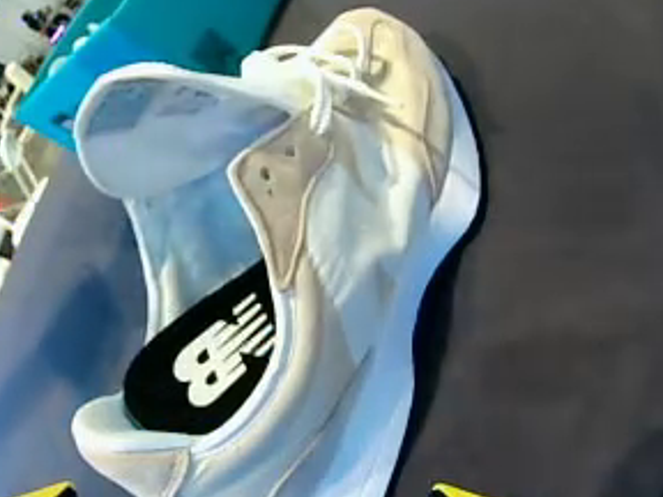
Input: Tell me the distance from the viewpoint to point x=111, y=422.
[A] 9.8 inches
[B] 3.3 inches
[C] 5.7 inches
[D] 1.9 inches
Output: [C] 5.7 inches
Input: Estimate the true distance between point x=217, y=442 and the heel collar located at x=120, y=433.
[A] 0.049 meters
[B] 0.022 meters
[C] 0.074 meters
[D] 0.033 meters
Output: [D] 0.033 meters
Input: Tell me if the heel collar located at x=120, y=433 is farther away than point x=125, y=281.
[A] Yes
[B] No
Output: [B] No
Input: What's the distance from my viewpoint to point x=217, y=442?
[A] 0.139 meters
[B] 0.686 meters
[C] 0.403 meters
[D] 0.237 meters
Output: [A] 0.139 meters
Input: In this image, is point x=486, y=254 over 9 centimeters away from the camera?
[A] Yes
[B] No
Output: [A] Yes
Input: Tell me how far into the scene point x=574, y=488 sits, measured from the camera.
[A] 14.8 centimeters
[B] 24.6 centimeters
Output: [A] 14.8 centimeters
